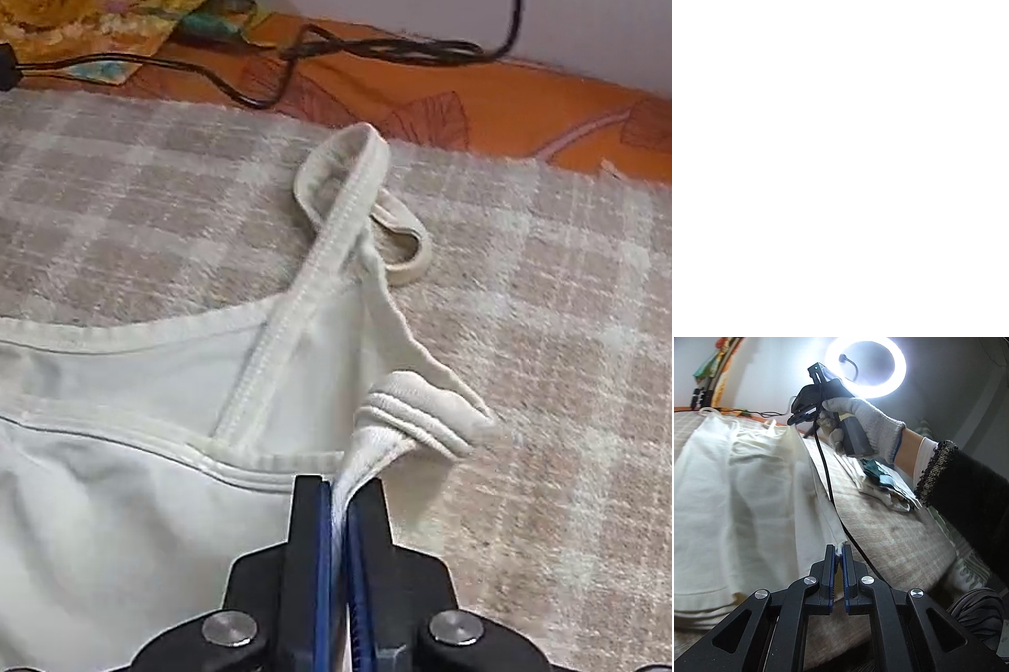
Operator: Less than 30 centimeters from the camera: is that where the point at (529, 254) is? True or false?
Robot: True.
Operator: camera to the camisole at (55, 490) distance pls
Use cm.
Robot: 17.7
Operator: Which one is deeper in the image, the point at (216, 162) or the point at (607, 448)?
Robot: point at (216, 162)
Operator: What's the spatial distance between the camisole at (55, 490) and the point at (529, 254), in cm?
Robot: 16.8
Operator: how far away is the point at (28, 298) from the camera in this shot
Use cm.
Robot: 21.7
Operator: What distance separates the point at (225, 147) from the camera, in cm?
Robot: 24.8
